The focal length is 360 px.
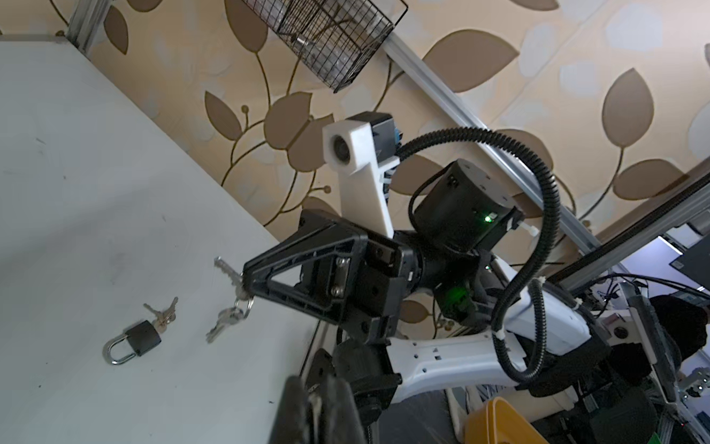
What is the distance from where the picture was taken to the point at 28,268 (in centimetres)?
36.9

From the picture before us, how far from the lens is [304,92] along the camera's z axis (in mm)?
687

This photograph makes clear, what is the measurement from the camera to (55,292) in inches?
14.82

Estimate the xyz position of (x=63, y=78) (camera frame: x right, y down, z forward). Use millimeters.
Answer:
(-517, -237, 567)

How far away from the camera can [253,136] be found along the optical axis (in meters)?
0.735

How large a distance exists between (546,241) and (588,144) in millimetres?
479

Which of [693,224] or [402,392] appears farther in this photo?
[693,224]

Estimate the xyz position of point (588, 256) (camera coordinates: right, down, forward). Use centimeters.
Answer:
(41.3, 5.4, 69.3)

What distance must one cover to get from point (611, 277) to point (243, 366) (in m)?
0.663

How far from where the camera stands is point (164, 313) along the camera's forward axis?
0.457 metres

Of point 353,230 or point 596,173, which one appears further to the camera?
point 596,173

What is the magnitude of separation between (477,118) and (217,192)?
0.501 metres

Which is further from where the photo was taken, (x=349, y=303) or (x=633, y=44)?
(x=633, y=44)

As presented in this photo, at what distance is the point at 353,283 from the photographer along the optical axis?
265 millimetres

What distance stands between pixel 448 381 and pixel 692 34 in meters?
0.597

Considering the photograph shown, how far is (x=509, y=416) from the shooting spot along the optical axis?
30.14 inches

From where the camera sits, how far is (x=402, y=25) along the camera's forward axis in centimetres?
60.9

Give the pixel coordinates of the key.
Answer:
(225, 268)
